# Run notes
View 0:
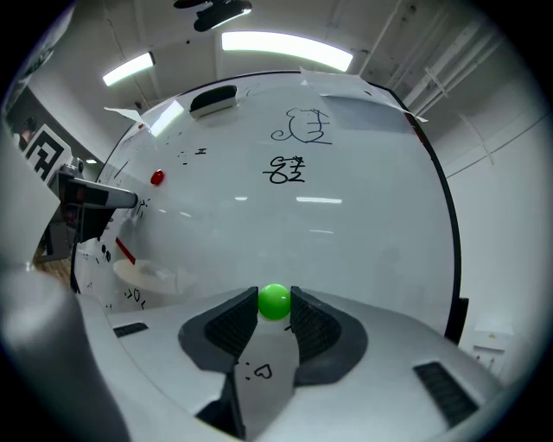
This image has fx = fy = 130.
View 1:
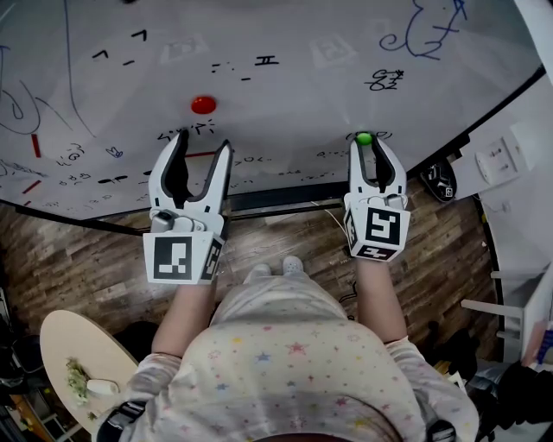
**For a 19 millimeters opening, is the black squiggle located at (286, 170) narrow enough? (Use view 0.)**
No.

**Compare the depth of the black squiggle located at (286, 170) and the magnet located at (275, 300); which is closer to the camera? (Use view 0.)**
Between the black squiggle located at (286, 170) and the magnet located at (275, 300), the one more in the foreground is the magnet.

